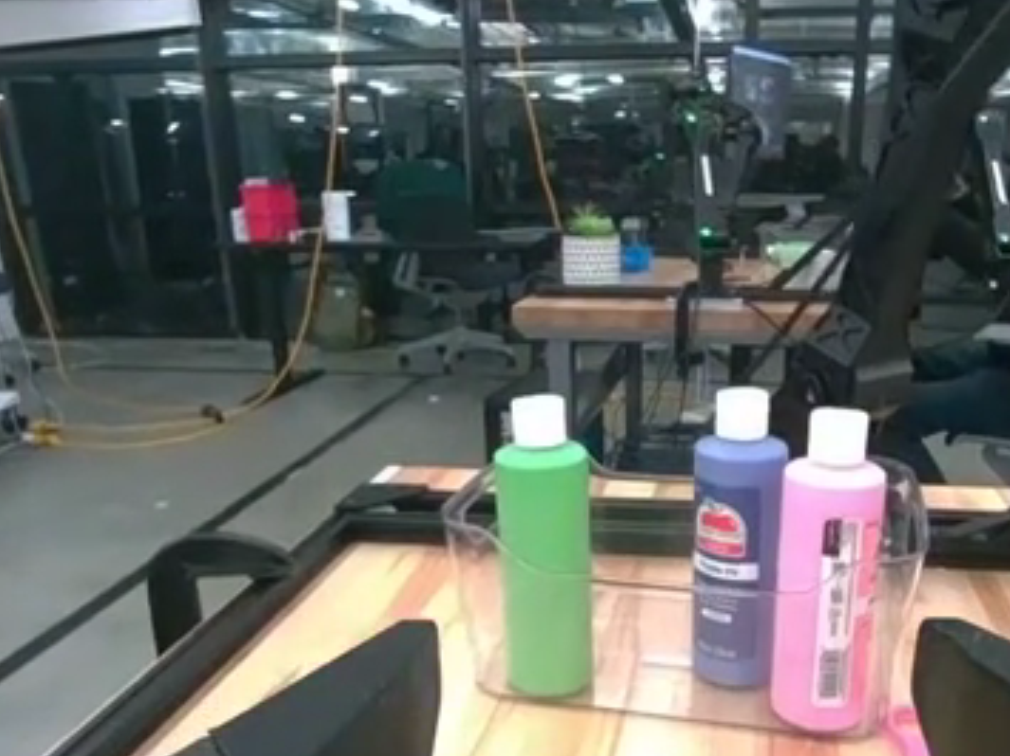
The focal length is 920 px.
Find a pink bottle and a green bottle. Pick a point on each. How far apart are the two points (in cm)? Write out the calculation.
Pink bottle: pixel (835, 487), depth ≈ 43.5 cm
Green bottle: pixel (541, 464), depth ≈ 46.3 cm
Difference in the image plane ≈ 14.1 cm
Depth difference = 46.3 − 43.5 = 2.8 cm
Total distance = √(difference in the image plane² + depth difference²) = √(14.1² + 2.8²) = 14.4 cm
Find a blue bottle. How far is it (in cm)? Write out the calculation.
Location: (738, 464)
Edge pixels: (741, 387), (741, 686)
Size in the image = 686 − 387 = 299 px
Real size ≈ 15.7 cm
Depth = focal length × real size / size in the image = 920 × 15.7 / 299 = 48.3 cm
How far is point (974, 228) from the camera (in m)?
1.959
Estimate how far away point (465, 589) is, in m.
0.521
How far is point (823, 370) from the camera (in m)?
0.629
